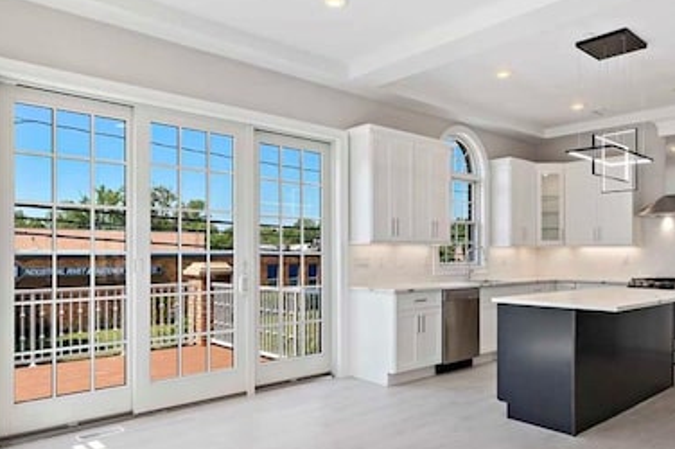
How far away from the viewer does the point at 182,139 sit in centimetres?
469

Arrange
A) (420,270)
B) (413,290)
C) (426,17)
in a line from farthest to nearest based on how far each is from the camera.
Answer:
(420,270) → (413,290) → (426,17)

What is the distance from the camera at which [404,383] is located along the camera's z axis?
5284 mm

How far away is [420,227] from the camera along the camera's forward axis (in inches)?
236

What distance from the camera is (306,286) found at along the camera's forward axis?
18.0 feet

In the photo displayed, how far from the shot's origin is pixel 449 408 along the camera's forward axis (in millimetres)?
4391

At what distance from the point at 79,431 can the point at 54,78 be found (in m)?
2.45

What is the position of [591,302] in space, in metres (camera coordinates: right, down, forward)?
(1.85, 0.57, 3.77)

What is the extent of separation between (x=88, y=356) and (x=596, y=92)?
5564 mm

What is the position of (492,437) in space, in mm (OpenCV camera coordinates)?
(1088, 1481, 3669)

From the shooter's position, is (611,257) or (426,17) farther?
(611,257)

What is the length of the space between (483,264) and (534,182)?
4.57ft

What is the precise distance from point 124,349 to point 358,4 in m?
3.13

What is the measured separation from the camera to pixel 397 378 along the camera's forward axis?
17.3 ft

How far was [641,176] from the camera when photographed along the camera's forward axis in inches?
262

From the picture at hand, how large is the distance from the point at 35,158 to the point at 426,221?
12.1 ft

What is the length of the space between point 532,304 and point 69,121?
3.59m

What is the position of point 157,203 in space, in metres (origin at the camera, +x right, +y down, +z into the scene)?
(-1.40, -0.16, 4.54)

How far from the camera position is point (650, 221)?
21.7 ft

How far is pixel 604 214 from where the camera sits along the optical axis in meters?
6.86

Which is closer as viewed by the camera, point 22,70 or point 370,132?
point 22,70

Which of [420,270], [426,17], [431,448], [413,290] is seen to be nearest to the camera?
[431,448]

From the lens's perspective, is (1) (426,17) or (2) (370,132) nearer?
(1) (426,17)
